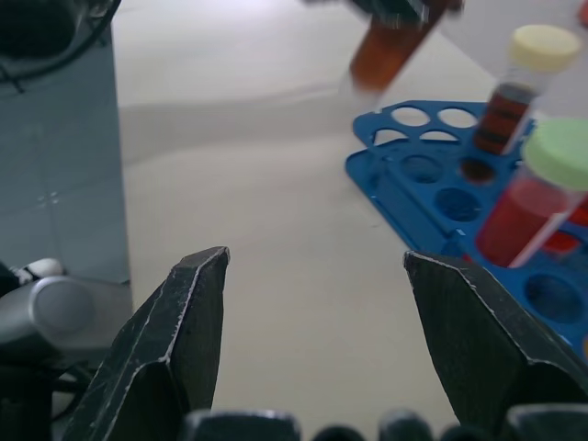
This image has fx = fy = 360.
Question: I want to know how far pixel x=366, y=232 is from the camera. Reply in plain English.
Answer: I'd estimate 10.2in.

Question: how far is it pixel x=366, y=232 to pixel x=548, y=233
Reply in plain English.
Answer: Around 4.4in, point to point.

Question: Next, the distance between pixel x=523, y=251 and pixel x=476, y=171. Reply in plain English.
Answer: About 3.0in apart.

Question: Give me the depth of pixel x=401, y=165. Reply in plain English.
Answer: 9.9in from the camera.

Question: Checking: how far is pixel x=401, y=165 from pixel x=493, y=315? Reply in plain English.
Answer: About 7.8in, straight-line.

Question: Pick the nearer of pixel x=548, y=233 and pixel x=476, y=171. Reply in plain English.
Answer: Pixel x=548, y=233.

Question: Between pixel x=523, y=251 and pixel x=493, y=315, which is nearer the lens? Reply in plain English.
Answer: I'd say pixel x=493, y=315.

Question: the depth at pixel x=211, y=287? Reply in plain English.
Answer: 3.2in or so.

